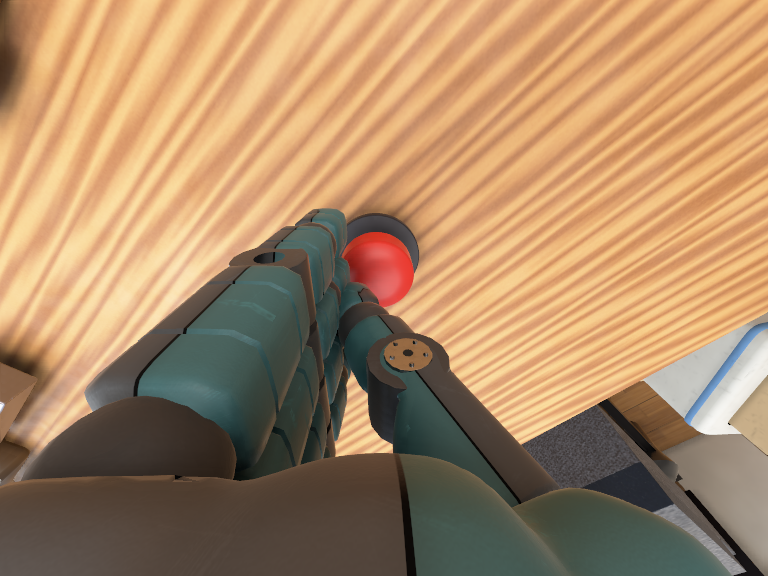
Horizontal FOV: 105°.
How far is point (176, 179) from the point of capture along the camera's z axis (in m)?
0.21

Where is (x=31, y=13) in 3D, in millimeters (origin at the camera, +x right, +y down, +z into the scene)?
(-197, -153, 164)

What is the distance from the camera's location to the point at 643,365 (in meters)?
0.31

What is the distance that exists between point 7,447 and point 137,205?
366 mm

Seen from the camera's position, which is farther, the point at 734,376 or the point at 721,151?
the point at 734,376

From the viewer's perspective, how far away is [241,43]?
0.17 m

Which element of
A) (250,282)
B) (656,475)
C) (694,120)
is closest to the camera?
(250,282)

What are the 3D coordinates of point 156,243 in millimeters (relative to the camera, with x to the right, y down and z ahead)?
(-179, -35, 231)

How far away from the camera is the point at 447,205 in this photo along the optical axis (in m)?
0.22

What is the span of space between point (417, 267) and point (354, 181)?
3.37 inches

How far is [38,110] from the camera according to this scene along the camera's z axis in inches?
7.31

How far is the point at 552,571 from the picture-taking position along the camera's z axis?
27 mm

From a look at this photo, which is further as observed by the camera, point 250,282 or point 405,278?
point 405,278

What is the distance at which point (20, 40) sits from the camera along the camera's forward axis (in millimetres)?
169

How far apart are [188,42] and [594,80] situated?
25.0 cm

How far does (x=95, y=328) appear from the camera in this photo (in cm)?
26.8

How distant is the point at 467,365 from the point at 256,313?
276 mm

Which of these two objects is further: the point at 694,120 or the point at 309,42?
the point at 694,120

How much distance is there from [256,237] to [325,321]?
0.471 feet

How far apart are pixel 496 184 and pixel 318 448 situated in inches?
8.07

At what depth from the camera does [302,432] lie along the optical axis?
88 mm

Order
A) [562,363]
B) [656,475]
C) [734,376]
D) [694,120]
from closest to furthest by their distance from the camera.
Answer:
1. [694,120]
2. [562,363]
3. [734,376]
4. [656,475]

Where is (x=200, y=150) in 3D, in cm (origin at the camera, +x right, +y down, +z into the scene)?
(-12.5, -9.4, 20.0)
